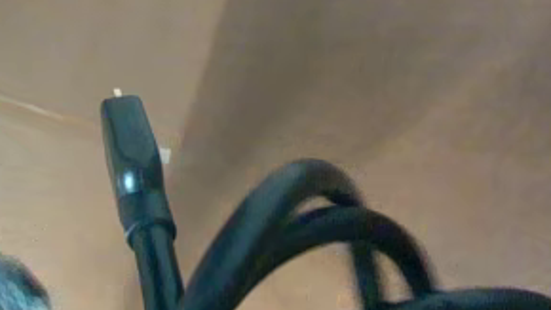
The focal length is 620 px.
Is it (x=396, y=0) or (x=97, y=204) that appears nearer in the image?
(x=396, y=0)

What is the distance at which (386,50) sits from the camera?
455 millimetres

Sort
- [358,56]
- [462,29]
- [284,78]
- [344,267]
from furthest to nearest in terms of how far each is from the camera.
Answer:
[284,78] > [358,56] > [344,267] > [462,29]

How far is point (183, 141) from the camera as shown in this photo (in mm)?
853

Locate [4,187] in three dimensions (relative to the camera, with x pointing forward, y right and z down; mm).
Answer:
(771, -355, 43)

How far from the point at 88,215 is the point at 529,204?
63.9 cm

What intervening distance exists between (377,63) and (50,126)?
0.492 meters

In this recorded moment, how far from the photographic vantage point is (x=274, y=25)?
669 mm

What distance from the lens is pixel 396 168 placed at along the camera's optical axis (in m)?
0.403

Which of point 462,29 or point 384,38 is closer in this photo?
point 462,29

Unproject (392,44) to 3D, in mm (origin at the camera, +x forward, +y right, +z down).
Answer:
(450, 80, -78)

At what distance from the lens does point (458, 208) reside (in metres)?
0.346

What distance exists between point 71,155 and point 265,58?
31.3cm

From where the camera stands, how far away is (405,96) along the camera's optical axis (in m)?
0.418

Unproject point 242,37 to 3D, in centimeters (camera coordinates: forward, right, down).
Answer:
(75.2, -4.2, -14.4)

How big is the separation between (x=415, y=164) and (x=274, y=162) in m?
0.197

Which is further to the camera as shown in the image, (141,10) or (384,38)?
(141,10)

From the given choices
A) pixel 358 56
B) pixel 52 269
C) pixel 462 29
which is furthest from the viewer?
pixel 52 269

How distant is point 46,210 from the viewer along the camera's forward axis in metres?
0.798

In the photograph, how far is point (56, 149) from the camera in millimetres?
792

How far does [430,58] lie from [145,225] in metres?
0.341

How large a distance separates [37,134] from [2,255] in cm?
16.9

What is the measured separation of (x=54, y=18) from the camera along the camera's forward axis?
2.518 feet
